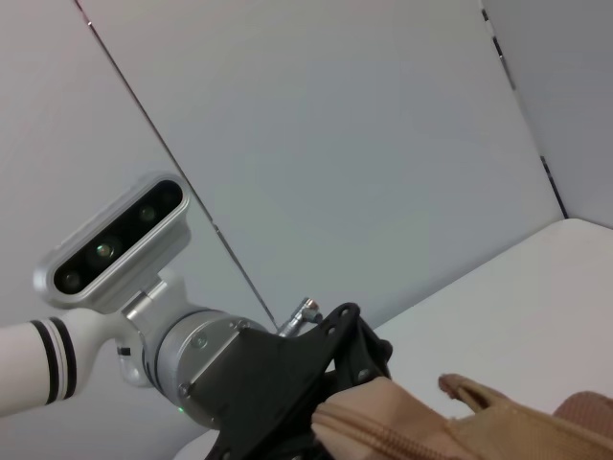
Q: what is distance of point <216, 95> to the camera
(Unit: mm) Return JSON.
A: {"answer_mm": 670}
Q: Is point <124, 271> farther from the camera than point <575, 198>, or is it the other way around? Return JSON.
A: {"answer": "point <575, 198>"}
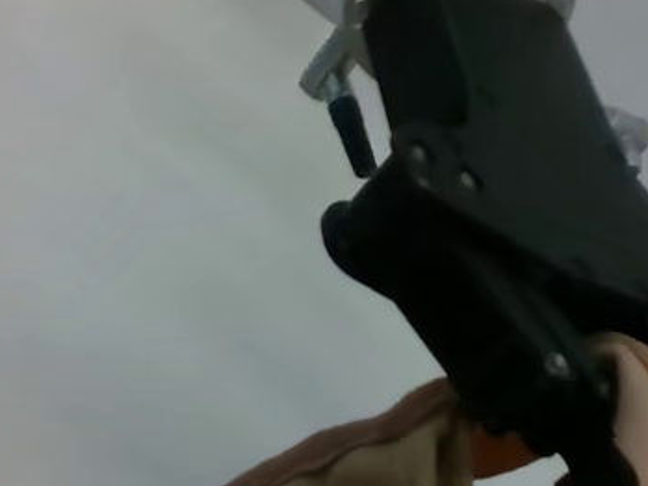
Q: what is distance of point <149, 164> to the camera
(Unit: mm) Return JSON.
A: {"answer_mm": 531}
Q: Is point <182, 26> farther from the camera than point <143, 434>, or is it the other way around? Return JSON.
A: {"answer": "point <182, 26>"}
